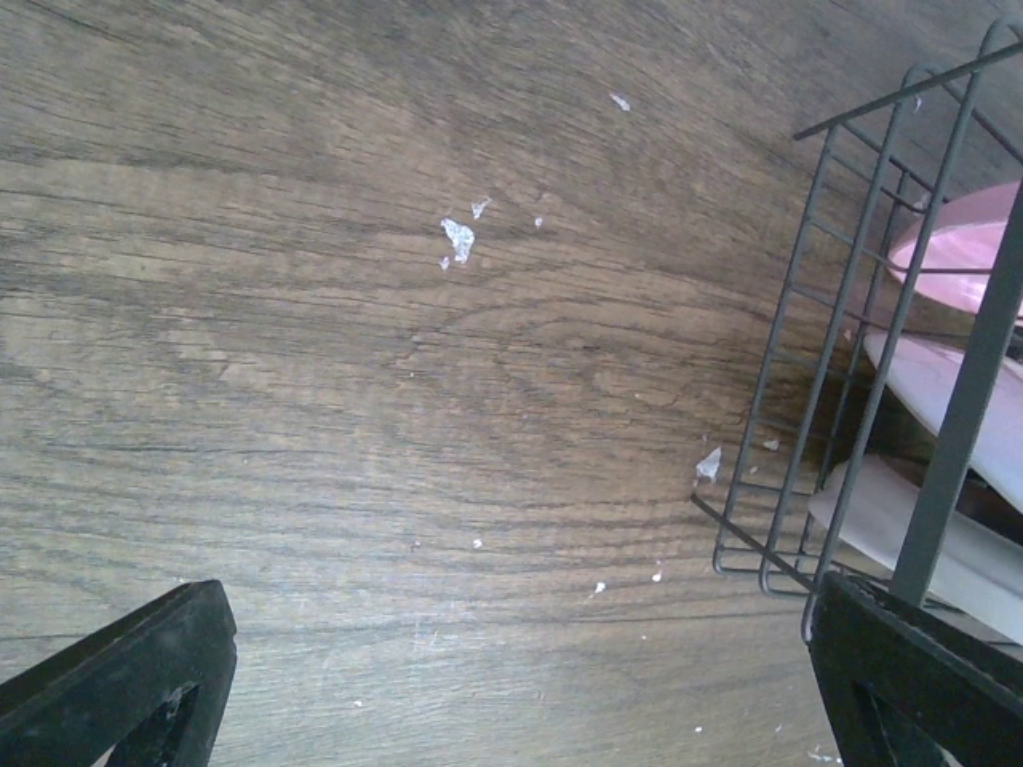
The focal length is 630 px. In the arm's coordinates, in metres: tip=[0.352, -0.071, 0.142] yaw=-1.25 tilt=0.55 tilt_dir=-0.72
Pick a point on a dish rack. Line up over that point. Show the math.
Dish rack: pixel (921, 155)
Spot straight below the gripper: (337, 436)
Error right in the picture ≈ 0.317 m
Error up in the picture ≈ 0.116 m
Picture right, in the arm's axes = (cos(yaw), sin(yaw)) = (cos(-1.25), sin(-1.25)) = (0.315, -0.949)
Picture up, in the arm's axes = (-sin(yaw), cos(yaw)) = (0.949, 0.315)
Move = error right × picture right + error up × picture up = 0.317 × (0.315, -0.949) + 0.116 × (0.949, 0.315) = (0.210, -0.264) m
New position = tip + move = (0.352, -0.071) + (0.210, -0.264) = (0.562, -0.335) m
Distance to move = √(0.210² + (-0.264)²) = 0.337 m
Lined up before the move (within 0.02 m)? 0.337 ≥ 0.02, so no
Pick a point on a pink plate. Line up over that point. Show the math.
Pink plate: pixel (967, 232)
Spot straight below the gripper: (337, 436)
Error right in the picture ≈ 0.242 m
Error up in the picture ≈ 0.068 m
Picture right, in the arm's axes = (cos(yaw), sin(yaw)) = (cos(-1.25), sin(-1.25)) = (0.315, -0.949)
Picture up, in the arm's axes = (-sin(yaw), cos(yaw)) = (0.949, 0.315)
Move = error right × picture right + error up × picture up = 0.242 × (0.315, -0.949) + 0.068 × (0.949, 0.315) = (0.141, -0.208) m
New position = tip + move = (0.352, -0.071) + (0.141, -0.208) = (0.493, -0.279) m
Distance to move = √(0.141² + (-0.208)²) = 0.251 m
Lined up before the move (within 0.02 m)? 0.251 ≥ 0.02, so no
